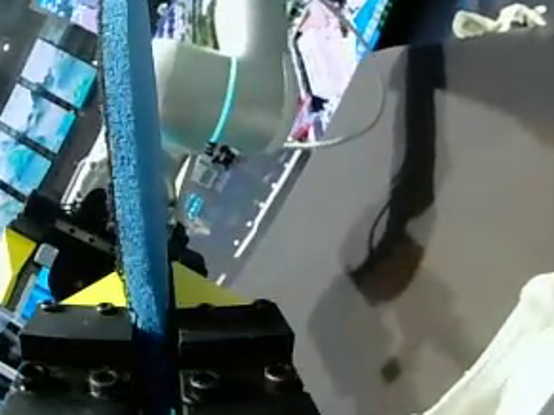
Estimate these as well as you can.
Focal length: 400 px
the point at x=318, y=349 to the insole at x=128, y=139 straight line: 21.9 in.
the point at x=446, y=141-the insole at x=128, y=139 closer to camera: The insole at x=128, y=139.
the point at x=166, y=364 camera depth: 3.4 in.
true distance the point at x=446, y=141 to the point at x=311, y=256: 13.1 in.
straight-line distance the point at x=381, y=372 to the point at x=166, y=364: 16.3 in.
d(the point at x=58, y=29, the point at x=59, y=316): 272.5 in.
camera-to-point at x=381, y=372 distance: 17.3 in.
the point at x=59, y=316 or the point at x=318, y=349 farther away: The point at x=318, y=349.
